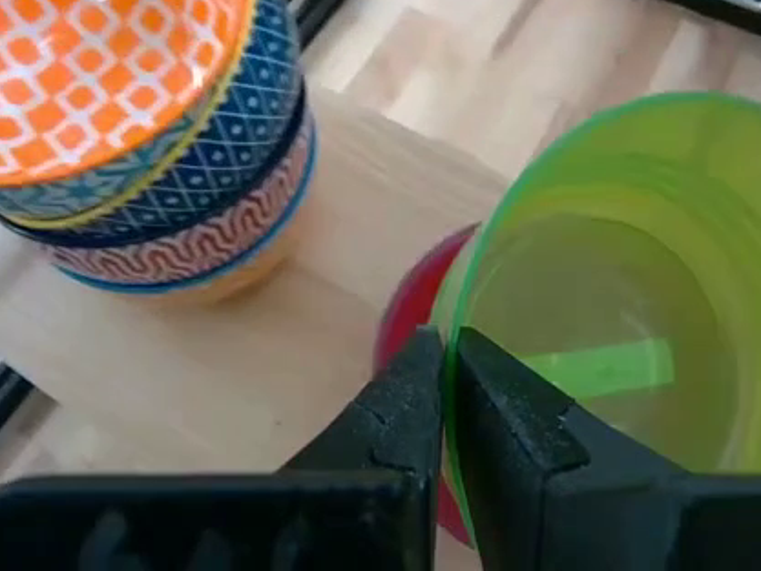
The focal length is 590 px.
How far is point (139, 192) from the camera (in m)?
0.164
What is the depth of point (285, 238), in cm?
23.5
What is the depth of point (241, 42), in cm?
16.6
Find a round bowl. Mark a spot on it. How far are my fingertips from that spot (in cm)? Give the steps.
Where the fingertips would meet: at (446, 352), depth ≈ 11.0 cm
Round bowl: at (181, 259), depth ≈ 19.4 cm
Forward = object depth - fingertip depth = 19.4 - 11.0 = 8.4 cm
Right of the fingertips ≈ -7.9 cm
Down from the fingertips ≈ -1.6 cm
Straight-line distance = √(forward² + right² + down²) = √(8.4² + (-7.9)² + (-1.6)²) = 11.6 cm
